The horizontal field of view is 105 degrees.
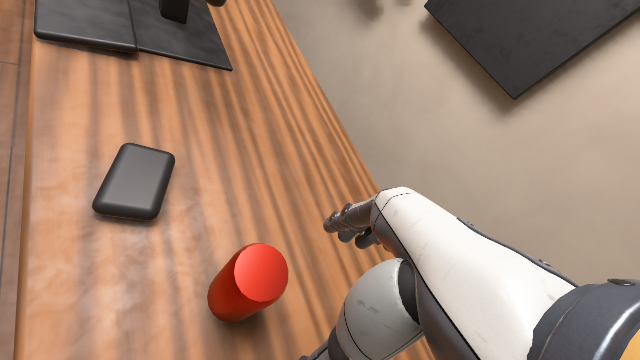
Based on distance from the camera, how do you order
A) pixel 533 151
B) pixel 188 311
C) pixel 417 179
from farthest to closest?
pixel 417 179, pixel 533 151, pixel 188 311

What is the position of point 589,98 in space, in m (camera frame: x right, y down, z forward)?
(0.886, -0.268, 0.808)

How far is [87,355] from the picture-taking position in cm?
27.2

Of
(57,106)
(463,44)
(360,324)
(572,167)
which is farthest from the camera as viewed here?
(463,44)

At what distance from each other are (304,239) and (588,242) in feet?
3.28

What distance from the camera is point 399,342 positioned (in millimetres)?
89

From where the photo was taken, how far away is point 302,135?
27.45 inches

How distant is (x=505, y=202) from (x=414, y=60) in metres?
0.79

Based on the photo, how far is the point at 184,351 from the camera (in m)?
0.32

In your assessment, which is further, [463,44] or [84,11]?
[463,44]

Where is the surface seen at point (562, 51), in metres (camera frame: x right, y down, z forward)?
(0.791, -0.419, 0.802)

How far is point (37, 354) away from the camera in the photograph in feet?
0.84

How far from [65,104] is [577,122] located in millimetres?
1361

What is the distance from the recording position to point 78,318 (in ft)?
0.93

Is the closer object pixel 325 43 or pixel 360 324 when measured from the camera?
pixel 360 324

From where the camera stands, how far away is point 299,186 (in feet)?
1.91

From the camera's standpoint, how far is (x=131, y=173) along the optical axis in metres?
0.37

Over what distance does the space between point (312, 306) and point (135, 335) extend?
256 millimetres

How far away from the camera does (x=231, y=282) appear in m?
0.28

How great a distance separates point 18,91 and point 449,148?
75.05 inches

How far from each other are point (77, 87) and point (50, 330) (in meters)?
0.39

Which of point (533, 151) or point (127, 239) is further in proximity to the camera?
point (533, 151)

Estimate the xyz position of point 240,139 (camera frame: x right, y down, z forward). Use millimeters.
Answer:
(-183, -93, 565)
